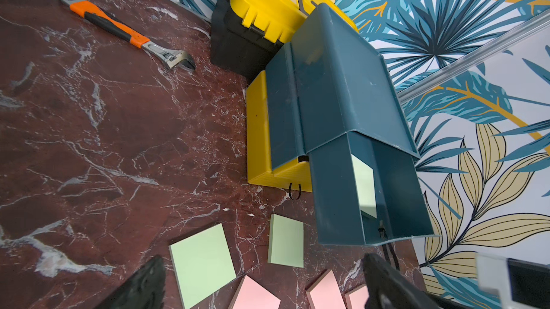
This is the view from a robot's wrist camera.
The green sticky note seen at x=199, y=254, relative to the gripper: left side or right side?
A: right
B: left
B

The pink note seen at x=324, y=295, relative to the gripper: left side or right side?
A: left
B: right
B

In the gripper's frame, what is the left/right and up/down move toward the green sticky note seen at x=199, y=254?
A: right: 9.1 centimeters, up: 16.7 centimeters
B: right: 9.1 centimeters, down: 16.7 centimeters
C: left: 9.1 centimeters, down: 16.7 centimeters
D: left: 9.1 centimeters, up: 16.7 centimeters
C

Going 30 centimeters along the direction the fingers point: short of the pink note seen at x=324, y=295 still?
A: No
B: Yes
A

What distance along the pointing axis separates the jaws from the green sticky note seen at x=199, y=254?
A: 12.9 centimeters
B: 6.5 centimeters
A

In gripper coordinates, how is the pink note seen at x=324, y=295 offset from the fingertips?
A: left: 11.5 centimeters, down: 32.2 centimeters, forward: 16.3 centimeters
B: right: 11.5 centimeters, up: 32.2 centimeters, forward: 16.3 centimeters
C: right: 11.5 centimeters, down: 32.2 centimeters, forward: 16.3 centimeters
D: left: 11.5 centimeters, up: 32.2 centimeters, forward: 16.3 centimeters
C

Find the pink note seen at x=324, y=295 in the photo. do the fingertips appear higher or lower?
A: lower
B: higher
B

